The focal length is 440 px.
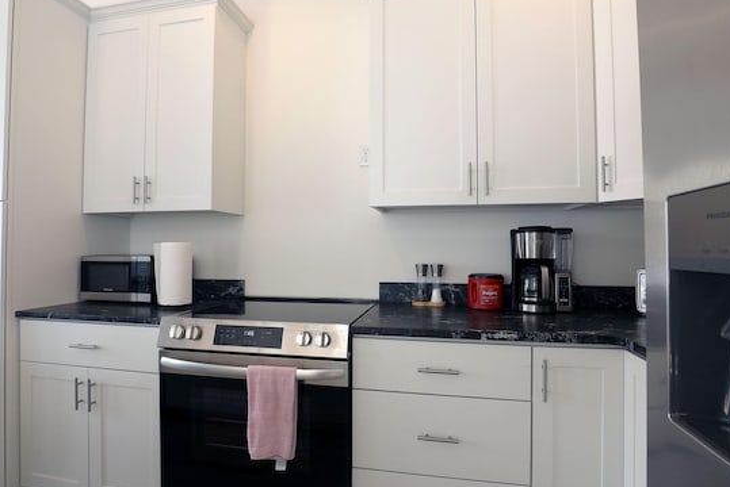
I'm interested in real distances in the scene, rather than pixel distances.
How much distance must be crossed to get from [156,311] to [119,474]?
2.23 feet

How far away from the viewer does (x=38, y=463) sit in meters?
1.99

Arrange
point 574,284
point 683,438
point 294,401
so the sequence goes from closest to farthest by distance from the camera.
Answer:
point 683,438 → point 294,401 → point 574,284

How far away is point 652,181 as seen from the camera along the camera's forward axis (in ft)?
2.21

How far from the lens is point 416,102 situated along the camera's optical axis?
190 centimetres

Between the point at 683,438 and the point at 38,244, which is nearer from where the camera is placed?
the point at 683,438

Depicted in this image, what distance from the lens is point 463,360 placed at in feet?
4.99

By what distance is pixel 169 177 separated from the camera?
7.27 feet

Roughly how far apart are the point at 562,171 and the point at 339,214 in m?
1.10

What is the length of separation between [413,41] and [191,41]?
111cm

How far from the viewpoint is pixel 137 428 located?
6.08 feet

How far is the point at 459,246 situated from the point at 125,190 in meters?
1.72

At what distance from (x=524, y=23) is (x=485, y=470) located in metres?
1.72

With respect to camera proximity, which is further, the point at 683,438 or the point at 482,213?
the point at 482,213

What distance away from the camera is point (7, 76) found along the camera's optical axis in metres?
1.97

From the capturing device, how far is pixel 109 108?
7.53ft

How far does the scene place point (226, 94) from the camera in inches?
89.7

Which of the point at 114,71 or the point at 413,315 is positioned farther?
the point at 114,71

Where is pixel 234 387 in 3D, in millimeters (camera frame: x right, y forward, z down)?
(-496, 1703, 551)

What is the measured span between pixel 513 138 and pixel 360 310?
992 millimetres

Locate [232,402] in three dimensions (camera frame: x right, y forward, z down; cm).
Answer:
(-51, 171, 61)

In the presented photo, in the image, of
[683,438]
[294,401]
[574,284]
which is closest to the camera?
[683,438]

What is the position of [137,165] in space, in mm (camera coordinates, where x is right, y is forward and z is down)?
(-1156, 2256, -397)
